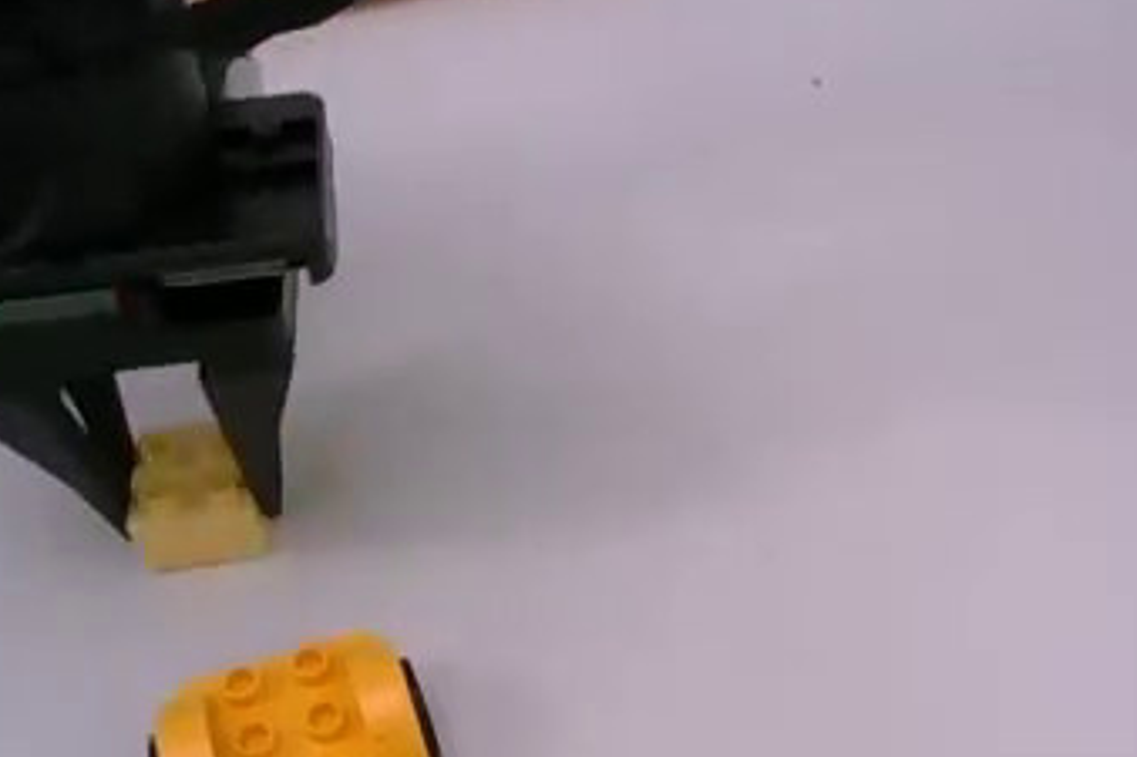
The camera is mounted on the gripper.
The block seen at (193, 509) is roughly 2.9 cm across.
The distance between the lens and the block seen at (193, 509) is 34.1 cm.
